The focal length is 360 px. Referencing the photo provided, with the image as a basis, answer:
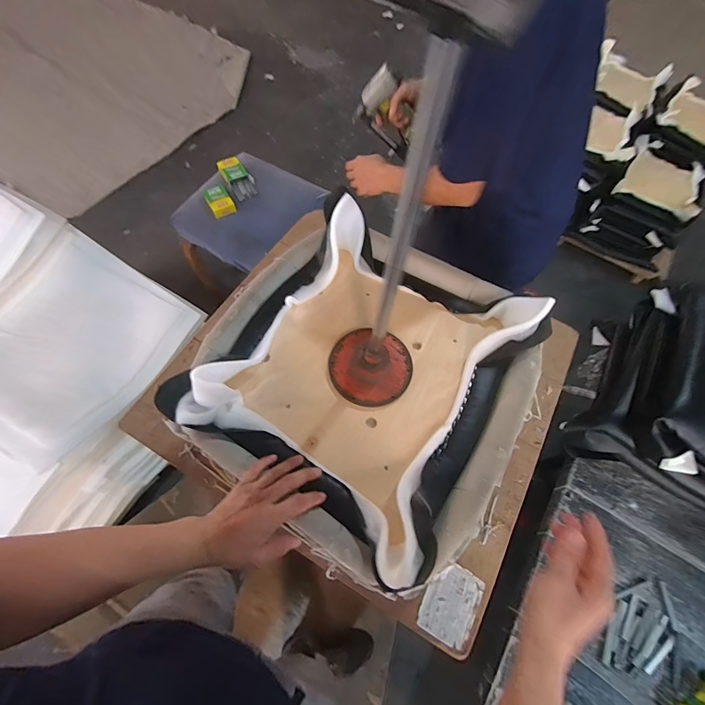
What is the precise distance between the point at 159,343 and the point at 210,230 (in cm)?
43.1

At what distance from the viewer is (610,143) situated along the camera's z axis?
1.91 meters

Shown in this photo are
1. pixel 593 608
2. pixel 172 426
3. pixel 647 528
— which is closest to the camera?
pixel 593 608

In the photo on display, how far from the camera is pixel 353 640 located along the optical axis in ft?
3.67

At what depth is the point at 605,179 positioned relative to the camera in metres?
1.79

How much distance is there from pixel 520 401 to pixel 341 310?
35.2 cm

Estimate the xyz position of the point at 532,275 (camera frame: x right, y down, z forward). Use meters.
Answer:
(0.406, -0.174, 0.813)

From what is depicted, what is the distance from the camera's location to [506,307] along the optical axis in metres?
0.68

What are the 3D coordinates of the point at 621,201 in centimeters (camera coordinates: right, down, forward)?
(135.9, -76.2, 182.2)

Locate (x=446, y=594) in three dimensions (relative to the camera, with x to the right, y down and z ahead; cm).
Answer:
(14.1, 36.3, 54.2)

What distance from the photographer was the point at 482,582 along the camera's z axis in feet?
1.80

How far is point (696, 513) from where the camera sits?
0.87 meters

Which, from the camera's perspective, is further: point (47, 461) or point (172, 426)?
point (47, 461)

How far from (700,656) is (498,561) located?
2.006ft

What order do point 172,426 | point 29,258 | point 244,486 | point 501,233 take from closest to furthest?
point 244,486, point 172,426, point 501,233, point 29,258

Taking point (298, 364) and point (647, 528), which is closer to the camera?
point (298, 364)

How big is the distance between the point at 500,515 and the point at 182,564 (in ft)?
1.56

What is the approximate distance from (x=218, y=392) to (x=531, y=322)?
526 millimetres

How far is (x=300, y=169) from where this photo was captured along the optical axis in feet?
8.10

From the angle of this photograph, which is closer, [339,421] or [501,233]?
[339,421]

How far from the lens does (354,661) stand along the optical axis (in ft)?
3.56

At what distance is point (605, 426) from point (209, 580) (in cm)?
93.1

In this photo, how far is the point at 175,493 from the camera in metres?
1.27
